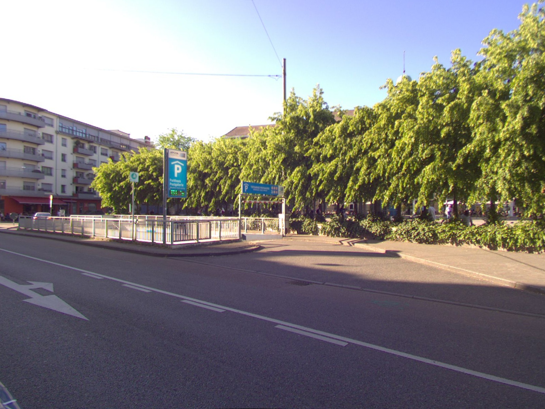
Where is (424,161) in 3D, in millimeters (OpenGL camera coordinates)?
(6355, 1745, -14701)

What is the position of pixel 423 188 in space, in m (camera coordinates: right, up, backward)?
(6.12, 0.61, -14.23)

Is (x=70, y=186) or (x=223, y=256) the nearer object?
(x=223, y=256)

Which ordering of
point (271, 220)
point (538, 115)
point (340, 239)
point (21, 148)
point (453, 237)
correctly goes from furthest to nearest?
point (21, 148), point (271, 220), point (340, 239), point (453, 237), point (538, 115)

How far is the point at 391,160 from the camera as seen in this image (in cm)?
1539

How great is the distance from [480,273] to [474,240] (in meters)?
5.44

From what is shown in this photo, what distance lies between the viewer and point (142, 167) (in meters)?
32.6

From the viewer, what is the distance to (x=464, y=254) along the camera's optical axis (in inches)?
457

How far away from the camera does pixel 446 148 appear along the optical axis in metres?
13.4

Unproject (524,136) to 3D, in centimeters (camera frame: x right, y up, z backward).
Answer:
(750, 197, -1064)

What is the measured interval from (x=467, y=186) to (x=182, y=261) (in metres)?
10.8

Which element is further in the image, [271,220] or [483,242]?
[271,220]

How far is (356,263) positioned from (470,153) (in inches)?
267

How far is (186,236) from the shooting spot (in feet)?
45.0

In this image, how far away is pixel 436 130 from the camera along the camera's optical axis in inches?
547

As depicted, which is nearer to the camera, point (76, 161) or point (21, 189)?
point (21, 189)

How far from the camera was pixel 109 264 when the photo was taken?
979 centimetres

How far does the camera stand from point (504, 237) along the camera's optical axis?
485 inches

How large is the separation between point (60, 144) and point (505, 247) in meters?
67.1

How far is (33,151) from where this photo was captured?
54.7 metres

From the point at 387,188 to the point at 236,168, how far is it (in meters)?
13.3

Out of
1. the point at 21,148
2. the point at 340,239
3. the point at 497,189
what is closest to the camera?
the point at 497,189

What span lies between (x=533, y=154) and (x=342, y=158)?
7.75 metres
